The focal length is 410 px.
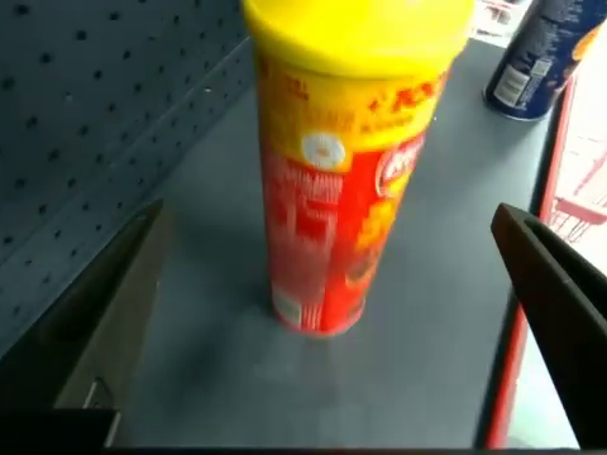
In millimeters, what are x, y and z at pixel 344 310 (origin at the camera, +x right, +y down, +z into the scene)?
(25, 50, 244)

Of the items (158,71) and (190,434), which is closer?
(190,434)

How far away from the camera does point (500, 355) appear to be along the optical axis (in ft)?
0.854

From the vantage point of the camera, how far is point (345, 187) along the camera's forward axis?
0.507 ft

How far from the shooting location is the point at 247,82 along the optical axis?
418mm

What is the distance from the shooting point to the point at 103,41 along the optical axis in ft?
0.795

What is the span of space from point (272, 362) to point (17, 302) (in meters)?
0.163

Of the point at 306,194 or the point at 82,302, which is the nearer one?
the point at 82,302

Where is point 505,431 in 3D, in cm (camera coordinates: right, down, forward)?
(11.7, 11.9, 23.5)

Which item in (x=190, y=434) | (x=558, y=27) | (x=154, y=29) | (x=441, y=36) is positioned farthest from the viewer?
(x=558, y=27)

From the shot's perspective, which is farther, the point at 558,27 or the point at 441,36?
the point at 558,27

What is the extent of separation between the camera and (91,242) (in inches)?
11.61

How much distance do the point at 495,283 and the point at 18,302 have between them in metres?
0.316

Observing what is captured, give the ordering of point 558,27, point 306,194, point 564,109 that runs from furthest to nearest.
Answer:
1. point 564,109
2. point 558,27
3. point 306,194

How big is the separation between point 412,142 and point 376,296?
161 mm

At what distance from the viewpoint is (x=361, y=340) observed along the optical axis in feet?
0.873

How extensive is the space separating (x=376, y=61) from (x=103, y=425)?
102 mm

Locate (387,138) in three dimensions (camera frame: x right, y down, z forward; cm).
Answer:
(2.8, -2.9, 13.7)

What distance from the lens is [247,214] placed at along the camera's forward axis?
1.076 feet

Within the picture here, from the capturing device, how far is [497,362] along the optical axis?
25.8cm

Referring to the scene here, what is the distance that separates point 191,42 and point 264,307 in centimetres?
20.8

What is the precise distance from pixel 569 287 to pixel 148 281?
101 mm

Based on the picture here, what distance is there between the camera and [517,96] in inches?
15.35
